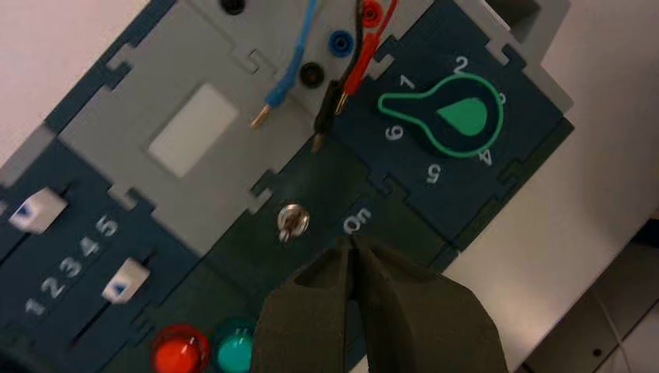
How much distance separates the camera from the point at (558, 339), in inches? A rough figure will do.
15 inches
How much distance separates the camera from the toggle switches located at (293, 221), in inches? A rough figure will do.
7 inches
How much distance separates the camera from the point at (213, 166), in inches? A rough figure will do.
7 inches
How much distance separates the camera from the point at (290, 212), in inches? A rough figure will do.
7 inches
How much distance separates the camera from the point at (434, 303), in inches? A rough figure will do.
3 inches
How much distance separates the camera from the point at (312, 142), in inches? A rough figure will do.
7 inches
